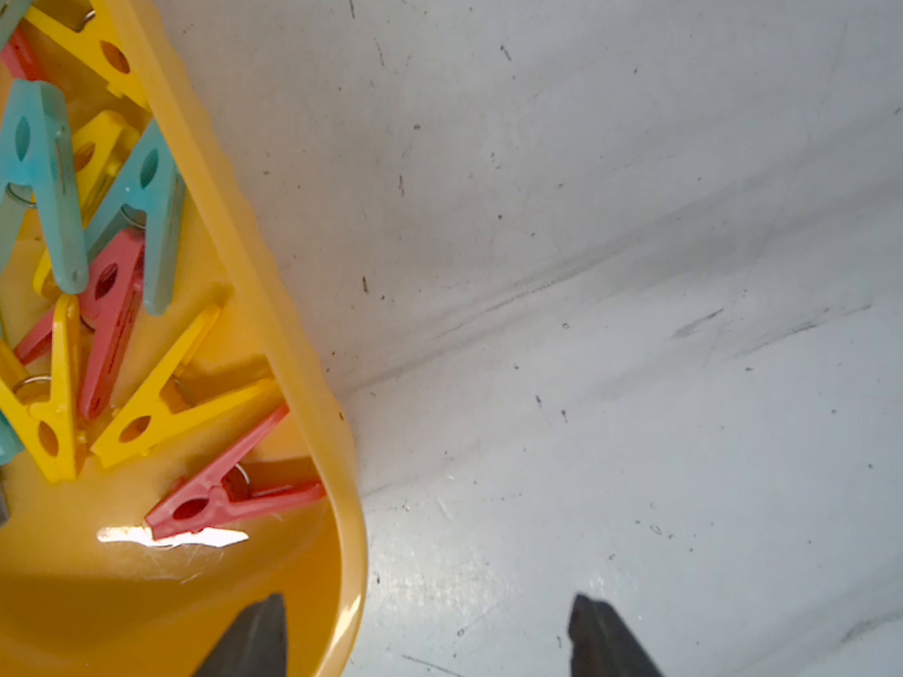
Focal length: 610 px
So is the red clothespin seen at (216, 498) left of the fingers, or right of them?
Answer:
left
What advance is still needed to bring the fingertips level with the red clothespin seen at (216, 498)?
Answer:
3.1 inches
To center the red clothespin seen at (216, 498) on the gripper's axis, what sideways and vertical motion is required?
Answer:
left: 2.7 inches; down: 2.0 inches
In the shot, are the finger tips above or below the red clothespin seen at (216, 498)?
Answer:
below
